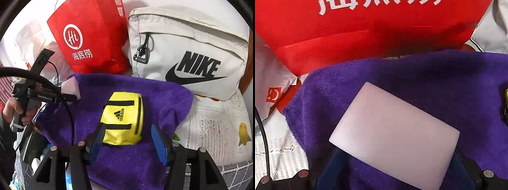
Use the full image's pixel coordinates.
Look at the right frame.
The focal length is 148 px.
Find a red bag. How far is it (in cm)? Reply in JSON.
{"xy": [349, 16], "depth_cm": 9.5}
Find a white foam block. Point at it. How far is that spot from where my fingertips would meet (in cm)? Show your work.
Where the fingertips would meet: at (394, 142), depth ≈ 13.1 cm
White foam block: at (395, 136), depth ≈ 9.4 cm
Ahead = object depth − fingertip depth = 9.4 − 13.1 = -3.7 cm
Right of the fingertips ≈ 0.0 cm
Down from the fingertips ≈ -1.4 cm
Straight-line distance = √(ahead² + right² + down²) = √((-3.7)² + 0.0² + (-1.4)²) = 4.0 cm
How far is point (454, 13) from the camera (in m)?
0.108
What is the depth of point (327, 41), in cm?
11.3
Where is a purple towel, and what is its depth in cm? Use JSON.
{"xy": [421, 86], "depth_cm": 14.1}
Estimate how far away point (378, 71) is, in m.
0.121
